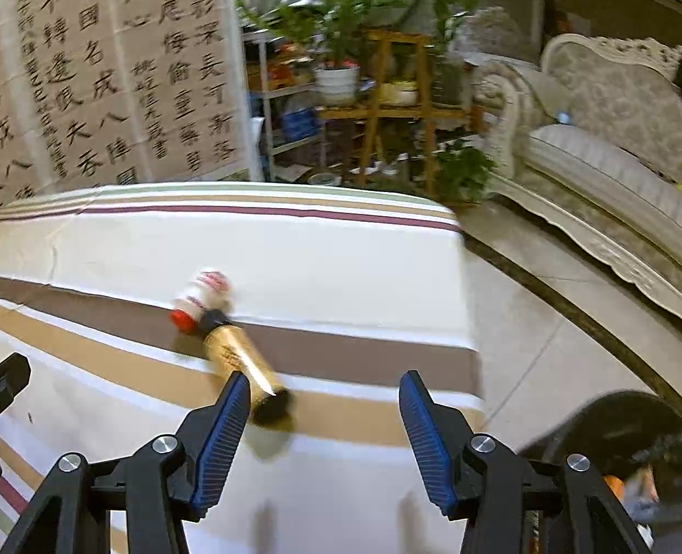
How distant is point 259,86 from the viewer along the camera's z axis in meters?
1.090

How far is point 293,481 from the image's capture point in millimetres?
127

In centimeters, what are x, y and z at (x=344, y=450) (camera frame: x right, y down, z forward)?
(0.2, 7.8, 13.9)

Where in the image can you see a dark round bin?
(644, 484)

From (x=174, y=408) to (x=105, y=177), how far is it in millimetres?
901

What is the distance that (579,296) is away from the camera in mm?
1071

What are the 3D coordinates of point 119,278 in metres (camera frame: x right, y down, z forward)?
(-0.174, -0.001, 0.227)

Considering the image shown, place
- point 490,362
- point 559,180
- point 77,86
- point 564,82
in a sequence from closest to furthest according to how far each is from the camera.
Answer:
point 77,86 → point 490,362 → point 559,180 → point 564,82

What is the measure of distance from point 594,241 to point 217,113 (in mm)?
1473

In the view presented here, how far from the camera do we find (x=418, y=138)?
1226mm

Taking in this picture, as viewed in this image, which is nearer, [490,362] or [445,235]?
[445,235]

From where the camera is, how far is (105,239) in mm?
269

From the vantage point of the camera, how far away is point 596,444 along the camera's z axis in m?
0.243

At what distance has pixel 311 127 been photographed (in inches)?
52.96

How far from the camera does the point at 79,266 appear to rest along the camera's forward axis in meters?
0.239

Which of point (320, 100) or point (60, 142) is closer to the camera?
point (60, 142)

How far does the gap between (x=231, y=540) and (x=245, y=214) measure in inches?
9.84

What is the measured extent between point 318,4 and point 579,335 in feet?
4.807
